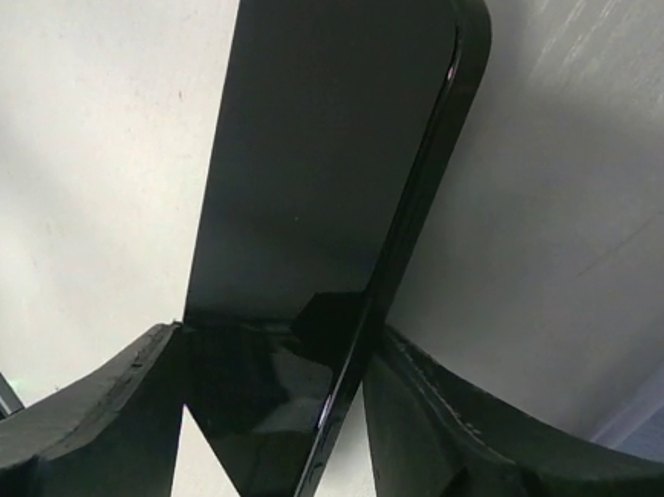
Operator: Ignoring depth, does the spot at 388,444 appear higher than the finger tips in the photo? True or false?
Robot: False.
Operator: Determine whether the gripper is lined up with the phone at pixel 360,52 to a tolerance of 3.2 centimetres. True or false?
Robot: False.
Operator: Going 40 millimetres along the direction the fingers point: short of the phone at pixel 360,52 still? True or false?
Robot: False.
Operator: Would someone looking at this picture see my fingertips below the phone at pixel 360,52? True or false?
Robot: True.
